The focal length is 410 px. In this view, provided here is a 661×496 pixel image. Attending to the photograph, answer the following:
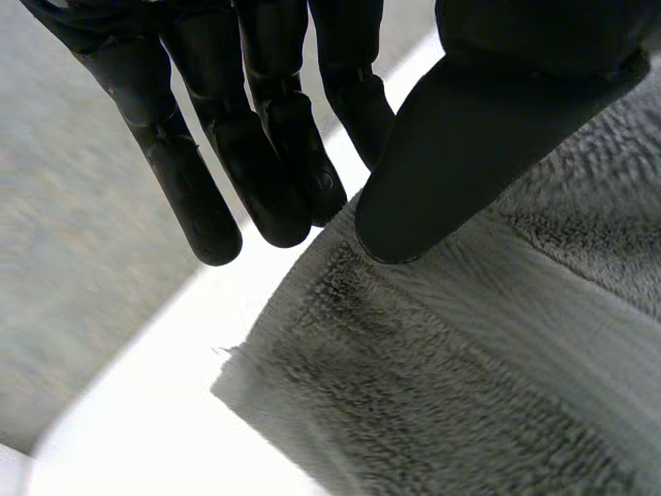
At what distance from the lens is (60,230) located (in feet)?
1.74

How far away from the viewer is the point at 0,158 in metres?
0.49

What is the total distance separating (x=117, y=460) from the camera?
39.0 centimetres

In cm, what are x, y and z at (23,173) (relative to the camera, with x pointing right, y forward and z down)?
(-38.5, 50.2, -9.8)

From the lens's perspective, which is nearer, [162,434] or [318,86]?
[162,434]

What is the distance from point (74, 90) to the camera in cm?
51.4

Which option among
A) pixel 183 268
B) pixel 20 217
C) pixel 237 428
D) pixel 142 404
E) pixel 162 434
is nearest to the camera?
pixel 237 428

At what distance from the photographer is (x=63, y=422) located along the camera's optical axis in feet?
1.79

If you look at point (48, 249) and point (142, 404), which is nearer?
point (142, 404)

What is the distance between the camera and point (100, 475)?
1.276 ft

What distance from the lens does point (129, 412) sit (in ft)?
1.45

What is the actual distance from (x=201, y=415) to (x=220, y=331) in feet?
0.35

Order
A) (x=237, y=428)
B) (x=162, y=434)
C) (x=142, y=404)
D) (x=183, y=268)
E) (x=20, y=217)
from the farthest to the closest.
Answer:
(x=183, y=268) > (x=20, y=217) > (x=142, y=404) > (x=162, y=434) > (x=237, y=428)

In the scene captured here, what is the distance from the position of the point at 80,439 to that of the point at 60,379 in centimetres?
12.4

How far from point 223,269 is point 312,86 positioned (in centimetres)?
34.3

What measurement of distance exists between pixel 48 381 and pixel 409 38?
81.8 cm

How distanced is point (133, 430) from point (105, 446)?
0.04 metres

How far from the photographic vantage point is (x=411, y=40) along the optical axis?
0.76 m

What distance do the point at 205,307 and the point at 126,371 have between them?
0.452ft

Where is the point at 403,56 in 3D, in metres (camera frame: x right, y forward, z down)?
(0.135, 0.759, -0.367)

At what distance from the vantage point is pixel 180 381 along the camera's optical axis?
418 millimetres

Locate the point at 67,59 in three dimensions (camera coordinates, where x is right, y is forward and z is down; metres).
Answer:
(-0.332, 0.505, -0.242)

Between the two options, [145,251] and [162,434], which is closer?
[162,434]
